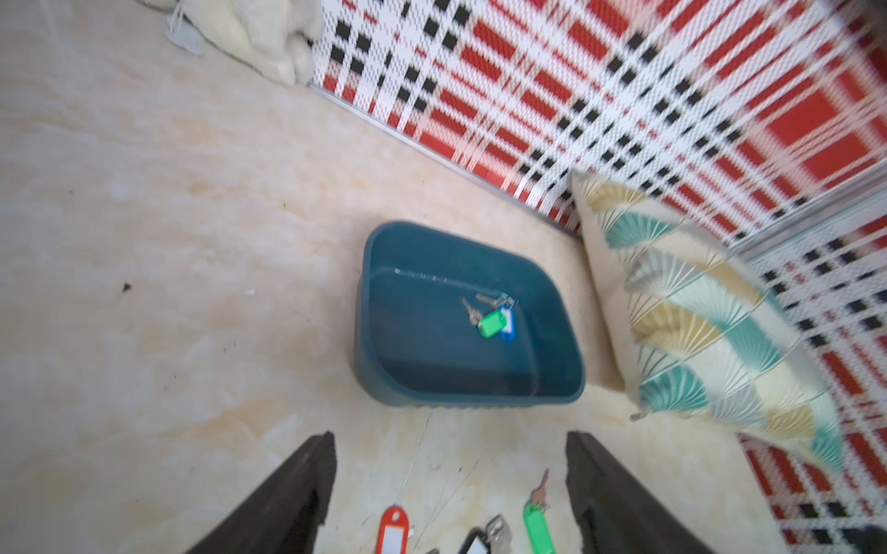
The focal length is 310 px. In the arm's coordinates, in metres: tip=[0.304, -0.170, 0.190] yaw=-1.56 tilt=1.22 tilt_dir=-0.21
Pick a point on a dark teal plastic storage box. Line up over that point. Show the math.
Dark teal plastic storage box: pixel (423, 358)
Spot straight below the gripper: (315, 506)
Error right in the picture ≈ 0.074 m
Error up in the picture ≈ 0.117 m
Picture right, in the arm's axes = (cos(yaw), sin(yaw)) = (cos(-1.56), sin(-1.56)) = (0.011, -1.000)
Picture up, in the arm's axes = (-sin(yaw), cos(yaw)) = (1.000, 0.011)
Move = error right * picture right + error up * picture up = 0.074 * (0.011, -1.000) + 0.117 * (1.000, 0.011) = (0.118, -0.073) m
Target = tip + move = (0.304, -0.170) + (0.118, -0.073) = (0.422, -0.243) m
Length of the move = sqrt(0.118^2 + (-0.073)^2) = 0.139 m
Lined up already (within 0.02 m)? 0.139 >= 0.02, so no
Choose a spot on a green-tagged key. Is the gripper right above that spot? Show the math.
Green-tagged key: pixel (494, 322)
Spot straight below the gripper: (315, 506)
Error right in the picture ≈ 0.166 m
Error up in the picture ≈ 0.181 m
Picture right, in the arm's axes = (cos(yaw), sin(yaw)) = (cos(-1.56), sin(-1.56)) = (0.011, -1.000)
Picture up, in the arm's axes = (-sin(yaw), cos(yaw)) = (1.000, 0.011)
Move = error right * picture right + error up * picture up = 0.166 * (0.011, -1.000) + 0.181 * (1.000, 0.011) = (0.183, -0.164) m
Target = tip + move = (0.304, -0.170) + (0.183, -0.164) = (0.487, -0.334) m
Length of the move = sqrt(0.183^2 + (-0.164)^2) = 0.246 m
Lined up (within 0.02 m)? 0.246 >= 0.02, so no
